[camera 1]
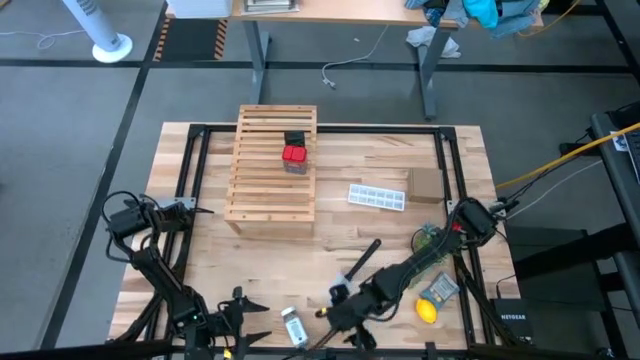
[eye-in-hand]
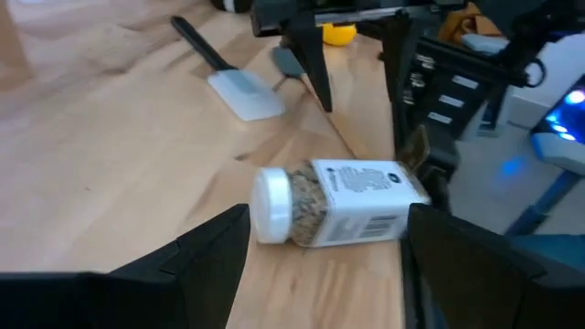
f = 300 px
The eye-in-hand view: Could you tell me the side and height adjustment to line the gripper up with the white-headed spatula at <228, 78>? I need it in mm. 80 mm to the left and 38 mm up.
